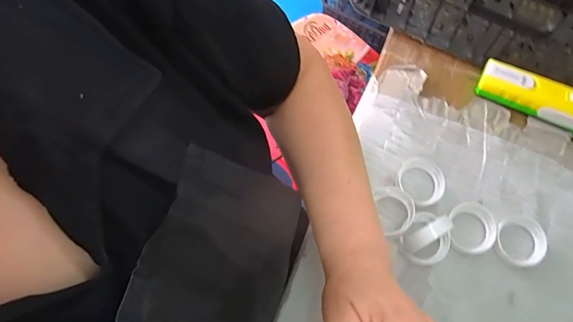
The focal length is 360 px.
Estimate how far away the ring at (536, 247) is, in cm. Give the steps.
Edges: (496, 243), (547, 243)
Physical size ≈ 5.6 cm
Apparent size = 547 − 496 = 51 px
Distance from the camera = focal length × physical size ÷ apparent size = 360 × 5.6 ÷ 51 = 39.5 cm
